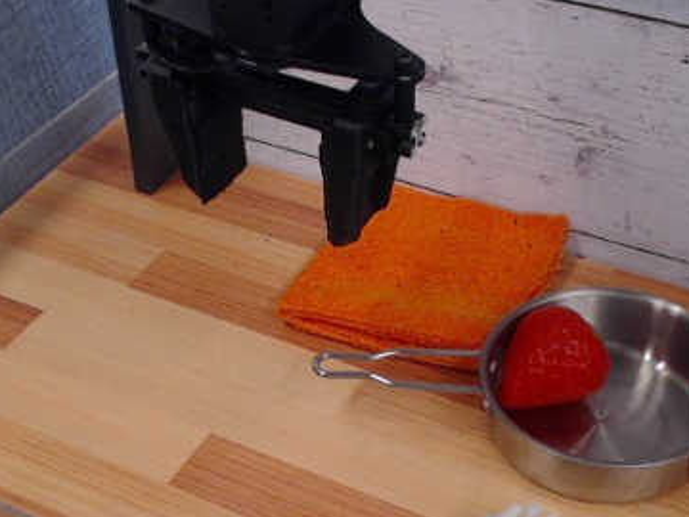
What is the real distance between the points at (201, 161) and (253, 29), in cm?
6.3
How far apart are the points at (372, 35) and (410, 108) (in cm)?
2.5
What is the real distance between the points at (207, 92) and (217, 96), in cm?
0.4
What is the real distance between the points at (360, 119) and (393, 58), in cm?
2.0
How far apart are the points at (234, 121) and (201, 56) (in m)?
0.030
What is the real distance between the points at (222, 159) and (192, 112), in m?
0.030
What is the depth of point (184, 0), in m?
0.363
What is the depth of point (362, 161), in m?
0.350
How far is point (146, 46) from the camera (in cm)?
38.0
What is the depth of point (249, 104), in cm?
36.9
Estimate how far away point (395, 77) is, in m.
0.332
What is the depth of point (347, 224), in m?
0.372
